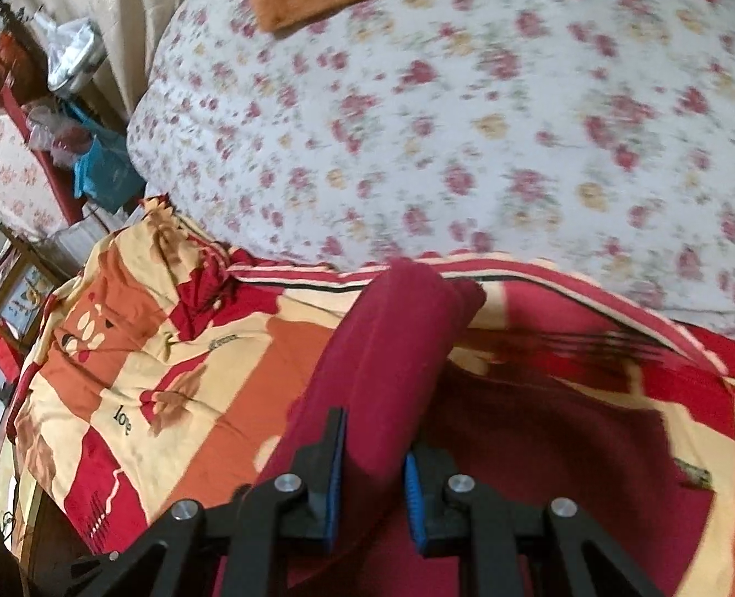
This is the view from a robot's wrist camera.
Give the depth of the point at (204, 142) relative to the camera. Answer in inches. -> 18.4
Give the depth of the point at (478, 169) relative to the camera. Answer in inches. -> 10.5
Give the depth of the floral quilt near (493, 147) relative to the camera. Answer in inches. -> 9.9
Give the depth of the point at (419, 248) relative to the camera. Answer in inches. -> 12.9
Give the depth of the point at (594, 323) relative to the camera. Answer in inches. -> 9.4
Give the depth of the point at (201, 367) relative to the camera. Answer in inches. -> 14.7
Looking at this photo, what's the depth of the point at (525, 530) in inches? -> 2.3
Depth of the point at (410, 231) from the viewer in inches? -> 12.8
